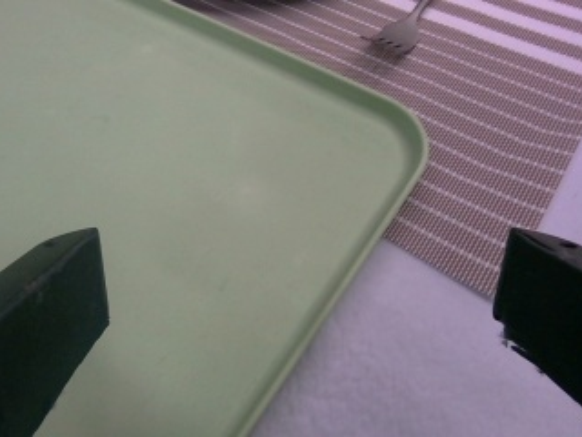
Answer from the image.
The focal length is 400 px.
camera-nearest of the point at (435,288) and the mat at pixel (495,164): point at (435,288)
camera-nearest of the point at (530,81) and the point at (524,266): point at (524,266)
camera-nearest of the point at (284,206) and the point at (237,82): point at (284,206)
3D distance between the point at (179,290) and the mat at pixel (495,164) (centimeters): 16.9
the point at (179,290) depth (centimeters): 17.4
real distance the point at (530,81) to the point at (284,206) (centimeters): 16.3
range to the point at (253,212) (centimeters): 19.2
